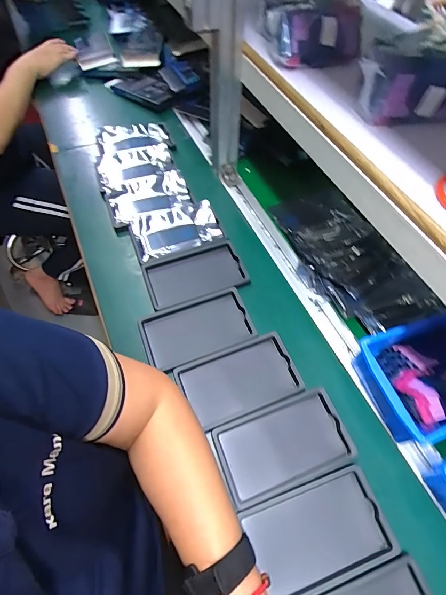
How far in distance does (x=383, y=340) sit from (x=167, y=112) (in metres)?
0.676

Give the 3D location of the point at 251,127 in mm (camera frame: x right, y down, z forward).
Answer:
(59, -359, 702)

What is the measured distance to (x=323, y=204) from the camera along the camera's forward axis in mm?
663

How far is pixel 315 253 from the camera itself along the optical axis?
0.552 m

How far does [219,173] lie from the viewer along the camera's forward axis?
0.667 metres

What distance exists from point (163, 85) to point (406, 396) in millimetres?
802

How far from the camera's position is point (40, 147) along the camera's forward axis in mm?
1006

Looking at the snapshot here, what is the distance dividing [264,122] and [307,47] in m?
0.245

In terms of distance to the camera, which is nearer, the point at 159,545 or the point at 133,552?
the point at 133,552

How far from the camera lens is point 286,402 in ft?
1.433

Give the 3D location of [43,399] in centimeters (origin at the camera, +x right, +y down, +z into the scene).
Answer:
(-12.5, 7.1, 23.2)

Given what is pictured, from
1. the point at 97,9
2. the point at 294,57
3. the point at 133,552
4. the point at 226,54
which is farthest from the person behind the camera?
the point at 97,9

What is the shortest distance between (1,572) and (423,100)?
0.525 meters

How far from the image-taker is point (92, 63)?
0.855 metres

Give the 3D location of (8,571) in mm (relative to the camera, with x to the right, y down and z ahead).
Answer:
(-110, 140, 170)

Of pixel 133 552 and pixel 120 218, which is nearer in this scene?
pixel 133 552

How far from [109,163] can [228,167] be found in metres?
0.247

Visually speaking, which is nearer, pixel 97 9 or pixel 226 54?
pixel 226 54

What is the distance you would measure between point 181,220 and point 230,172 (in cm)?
15.2

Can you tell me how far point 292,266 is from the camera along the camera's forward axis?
0.561 m

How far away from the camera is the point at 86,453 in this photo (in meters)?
0.258

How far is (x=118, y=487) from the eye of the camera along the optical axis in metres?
0.295

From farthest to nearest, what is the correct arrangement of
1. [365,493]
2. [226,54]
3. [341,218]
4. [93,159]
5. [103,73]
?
[103,73]
[93,159]
[341,218]
[226,54]
[365,493]
